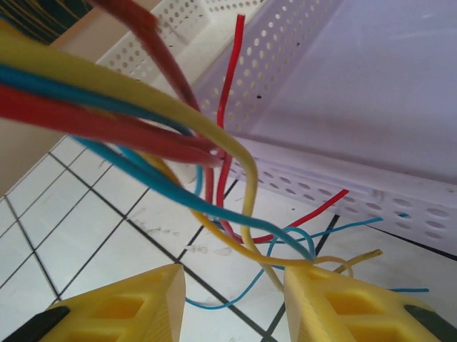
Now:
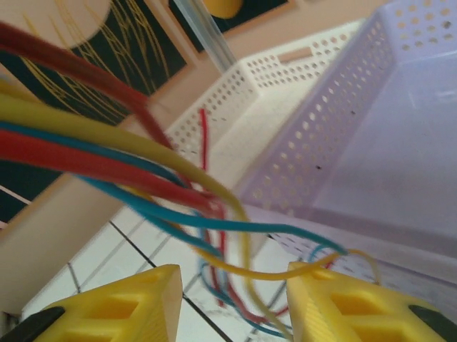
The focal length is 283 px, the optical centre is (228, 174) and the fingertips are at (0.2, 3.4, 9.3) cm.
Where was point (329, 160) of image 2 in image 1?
[270, 90]
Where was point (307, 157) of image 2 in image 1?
[248, 85]
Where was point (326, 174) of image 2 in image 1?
[266, 103]
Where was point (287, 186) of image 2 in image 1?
[226, 111]
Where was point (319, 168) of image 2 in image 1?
[259, 97]
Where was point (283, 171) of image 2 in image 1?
[223, 96]
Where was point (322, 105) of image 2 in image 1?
[268, 31]
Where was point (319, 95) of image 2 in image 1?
[265, 19]
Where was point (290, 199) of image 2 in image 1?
[229, 125]
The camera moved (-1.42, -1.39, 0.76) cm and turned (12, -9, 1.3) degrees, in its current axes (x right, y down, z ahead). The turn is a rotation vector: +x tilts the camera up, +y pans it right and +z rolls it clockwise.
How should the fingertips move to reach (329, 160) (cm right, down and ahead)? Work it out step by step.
Same point in image 1: (270, 90)
Lens distortion: small
Corrected for the turn = (270, 90) rotated by (-12, 9, -1.3) degrees = (313, 148)
Shift in x = 313 − 329 = -16 px
Pixels from centre = 313 − 228 = 85 px
Depth = (focal length × move right − pixels from centre × move ahead) ÷ shift = (283 × (-1.42) − 85 × 0.76) ÷ (-16) = (-401.86 − 64.6) ÷ (-16) = -466.46 ÷ (-16) = 29.2 cm
Right of the camera = (x − centre x) × depth ÷ focal length = (329 − 228) × 29.2 ÷ 283 = 10.4 cm
Down from the camera = (y − centre y) × depth ÷ focal length = (160 − 174) × 29.2 ÷ 283 = -1.4 cm
From the fingertips = (right, down, depth) − fingertips = (10.4, -1.4, 29.2) − (0.2, 3.4, 9.3) = (10.2, -4.8, 19.9) cm
If I closed now, would that point be between the fingertips? no
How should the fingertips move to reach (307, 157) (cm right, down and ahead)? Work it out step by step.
Same point in image 1: (248, 85)
Lens distortion: small
Corrected for the turn = (248, 85) rotated by (-12, 9, -1.3) degrees = (291, 145)
Shift in x = 291 − 307 = -16 px
Pixels from centre = 291 − 228 = 63 px
Depth = (focal length × move right − pixels from centre × move ahead) ÷ shift = (283 × (-1.42) − 63 × 0.76) ÷ (-16) = (-401.86 − 47.88) ÷ (-16) = -449.74 ÷ (-16) = 28.1 cm
Right of the camera = (x − centre x) × depth ÷ focal length = (307 − 228) × 28.1 ÷ 283 = 7.8 cm
Down from the camera = (y − centre y) × depth ÷ focal length = (157 − 174) × 28.1 ÷ 283 = -1.7 cm
From the fingertips = (right, down, depth) − fingertips = (7.8, -1.7, 28.1) − (0.2, 3.4, 9.3) = (7.6, -5.1, 18.8) cm
If I closed now, would that point be between the fingertips? no
